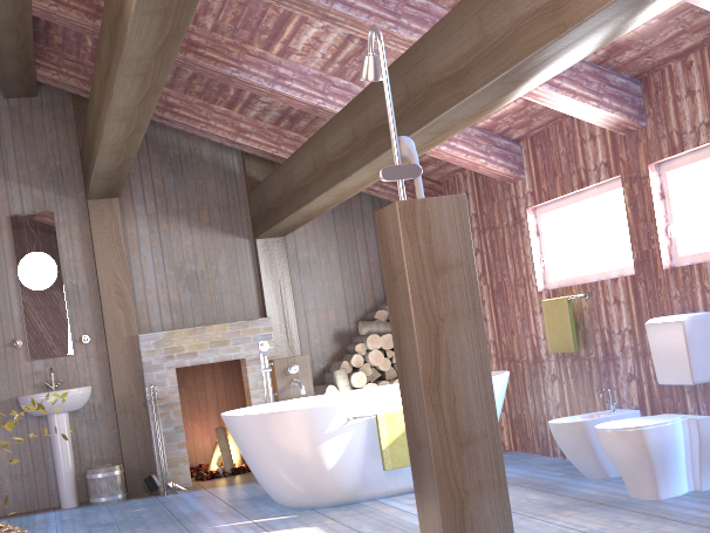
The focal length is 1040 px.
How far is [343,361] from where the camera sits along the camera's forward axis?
8729mm

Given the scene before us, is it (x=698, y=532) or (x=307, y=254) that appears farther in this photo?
(x=307, y=254)

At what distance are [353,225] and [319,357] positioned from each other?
4.00ft

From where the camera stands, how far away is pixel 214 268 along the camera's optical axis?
8.88 metres

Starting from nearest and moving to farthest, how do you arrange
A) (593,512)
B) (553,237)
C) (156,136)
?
(593,512)
(553,237)
(156,136)

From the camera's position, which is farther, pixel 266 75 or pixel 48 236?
pixel 48 236

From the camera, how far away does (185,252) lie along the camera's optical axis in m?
8.83

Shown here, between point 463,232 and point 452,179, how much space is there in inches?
195

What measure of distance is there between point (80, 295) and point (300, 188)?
239cm

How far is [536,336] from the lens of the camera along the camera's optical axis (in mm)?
7394

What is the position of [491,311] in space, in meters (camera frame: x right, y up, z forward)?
(1.05, -0.35, 8.08)

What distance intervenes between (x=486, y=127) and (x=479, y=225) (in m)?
1.13

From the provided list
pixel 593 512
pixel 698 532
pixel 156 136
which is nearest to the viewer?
pixel 698 532

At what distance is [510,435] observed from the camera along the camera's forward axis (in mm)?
8002

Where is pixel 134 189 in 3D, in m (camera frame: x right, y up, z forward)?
(-1.87, 0.65, 8.76)

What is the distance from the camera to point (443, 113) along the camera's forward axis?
4.79 meters

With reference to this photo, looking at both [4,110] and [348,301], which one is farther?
[348,301]

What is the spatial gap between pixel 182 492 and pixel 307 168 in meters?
2.87

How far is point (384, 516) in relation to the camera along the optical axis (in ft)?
19.2

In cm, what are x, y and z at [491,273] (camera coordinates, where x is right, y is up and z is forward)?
(104, -6, 800)

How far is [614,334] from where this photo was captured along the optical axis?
637 cm

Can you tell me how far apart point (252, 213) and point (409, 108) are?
3.92 metres

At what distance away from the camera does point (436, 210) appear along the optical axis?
361cm
